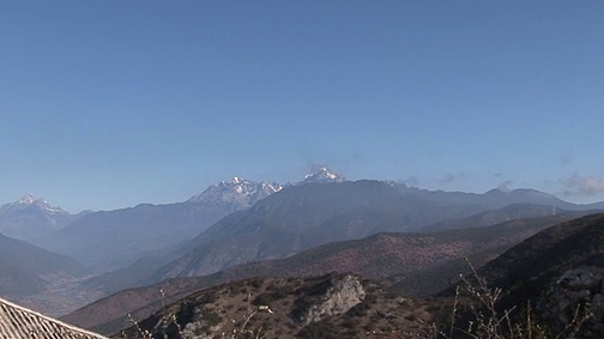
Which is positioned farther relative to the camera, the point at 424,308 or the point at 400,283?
the point at 400,283

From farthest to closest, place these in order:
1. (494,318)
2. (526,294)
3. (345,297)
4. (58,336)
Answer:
1. (345,297)
2. (526,294)
3. (58,336)
4. (494,318)

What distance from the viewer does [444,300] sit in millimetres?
38480

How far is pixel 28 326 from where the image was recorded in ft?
51.4

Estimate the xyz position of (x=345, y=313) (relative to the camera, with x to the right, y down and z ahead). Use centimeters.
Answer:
(324, 1064, 4388)

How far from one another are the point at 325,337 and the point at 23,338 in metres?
25.1

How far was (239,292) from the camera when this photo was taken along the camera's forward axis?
44.6m

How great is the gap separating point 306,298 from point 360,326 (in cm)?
688

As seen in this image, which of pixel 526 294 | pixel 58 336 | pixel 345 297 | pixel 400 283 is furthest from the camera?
pixel 400 283

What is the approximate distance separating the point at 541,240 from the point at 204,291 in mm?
29978

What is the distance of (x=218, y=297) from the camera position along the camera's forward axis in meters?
43.5

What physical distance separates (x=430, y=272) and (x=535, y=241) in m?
24.0

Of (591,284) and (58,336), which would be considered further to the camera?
(58,336)

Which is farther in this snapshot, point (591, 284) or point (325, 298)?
point (325, 298)

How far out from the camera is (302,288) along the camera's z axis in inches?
1918

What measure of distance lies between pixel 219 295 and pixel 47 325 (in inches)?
1114

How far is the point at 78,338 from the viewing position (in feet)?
53.3

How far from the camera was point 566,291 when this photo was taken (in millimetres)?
5660

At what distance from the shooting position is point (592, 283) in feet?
18.0

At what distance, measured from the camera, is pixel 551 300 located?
5834 mm

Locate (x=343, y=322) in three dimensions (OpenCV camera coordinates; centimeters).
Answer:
(287, 1065, 4112)

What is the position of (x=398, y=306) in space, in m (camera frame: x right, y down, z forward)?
(6.75, 9.56, 41.51)

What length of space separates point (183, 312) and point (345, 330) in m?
11.8
